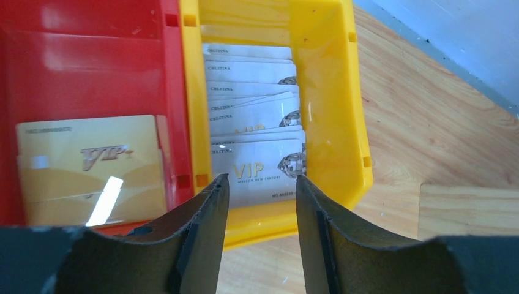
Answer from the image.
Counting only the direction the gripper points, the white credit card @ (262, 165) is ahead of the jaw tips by 0.051 meters.
